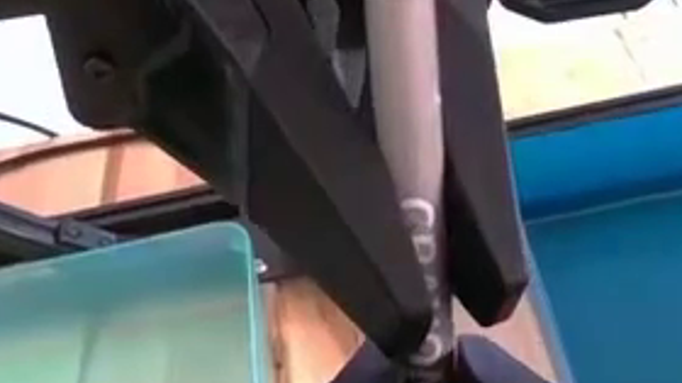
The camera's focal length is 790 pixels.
| pixel (x=210, y=120) z distance from camera | 12 cm |
| measured depth of pixel (x=600, y=23) | 64 cm |
| pixel (x=303, y=37) depth | 10 cm |
